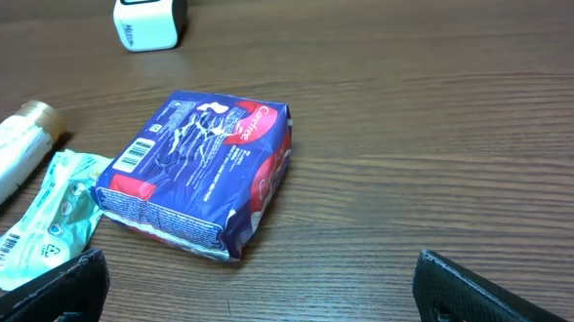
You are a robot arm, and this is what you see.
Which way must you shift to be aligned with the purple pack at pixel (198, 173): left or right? left
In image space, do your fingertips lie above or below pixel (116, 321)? above
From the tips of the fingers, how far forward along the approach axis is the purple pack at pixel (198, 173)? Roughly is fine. ~12cm
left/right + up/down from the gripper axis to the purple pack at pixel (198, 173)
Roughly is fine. 4cm to the left and 4cm down
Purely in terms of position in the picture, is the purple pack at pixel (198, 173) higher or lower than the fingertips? higher
